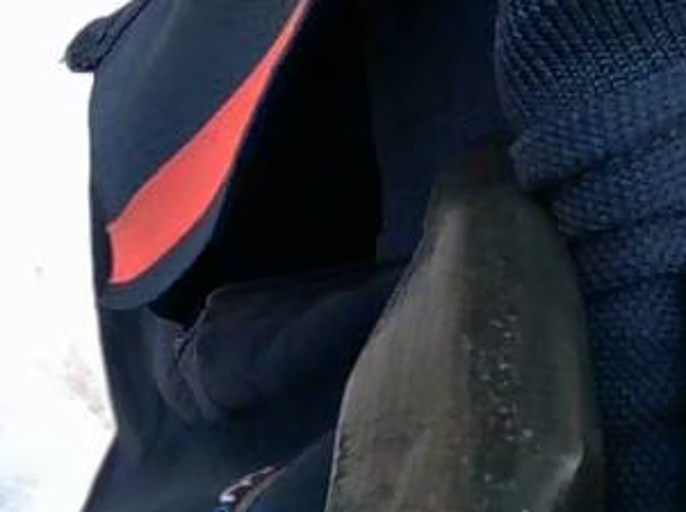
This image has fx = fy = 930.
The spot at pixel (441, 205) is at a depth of 2.9 inches.
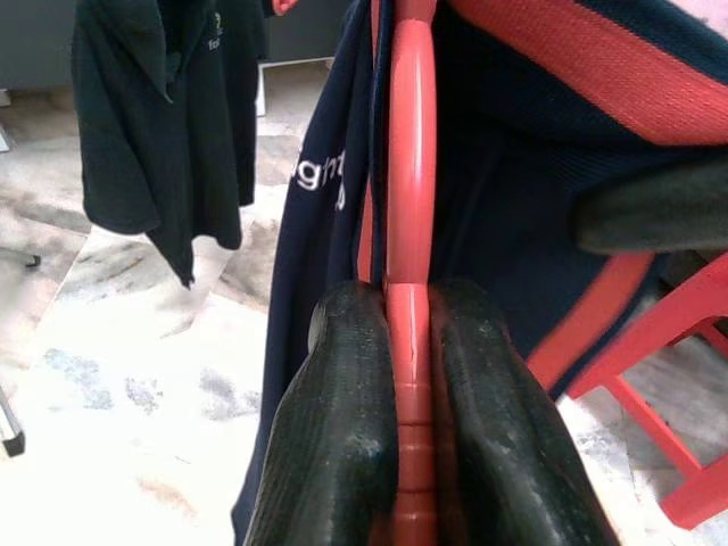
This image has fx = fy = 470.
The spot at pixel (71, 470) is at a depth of 29.8 inches.
